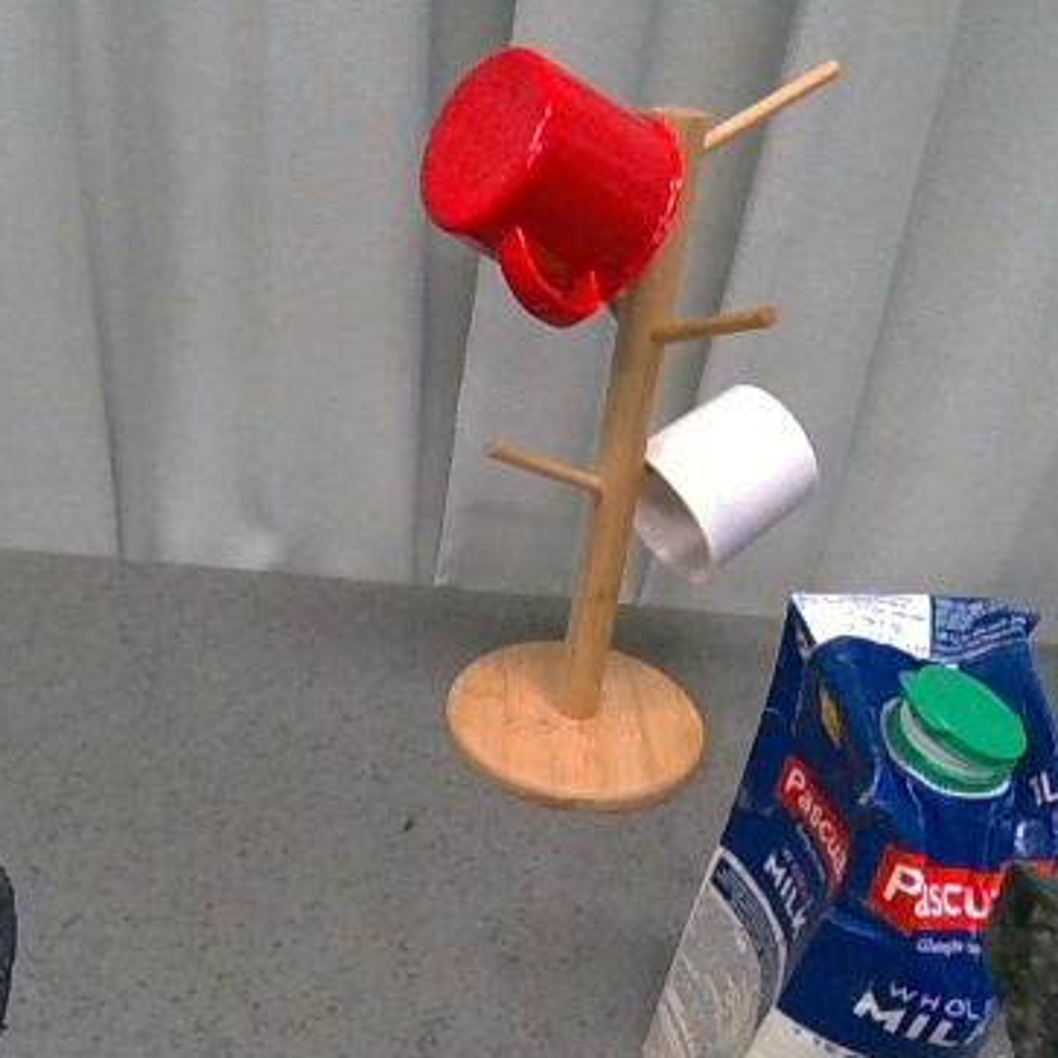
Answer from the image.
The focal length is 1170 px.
Question: If the wooden mug tree and the red mug were slid sideways until both sat on one line of sight from the camera, which would be hidden behind the other, the red mug or the wooden mug tree?
Answer: The wooden mug tree.

Question: In top-left-origin pixel coordinates, is the y of the red mug minus the y of the wooden mug tree positive or negative?
Answer: Negative.

Question: In OpenGL-style texture coordinates with v = 0 at the bottom of the image, which has the smaller v, the red mug or the wooden mug tree?
Answer: The wooden mug tree.

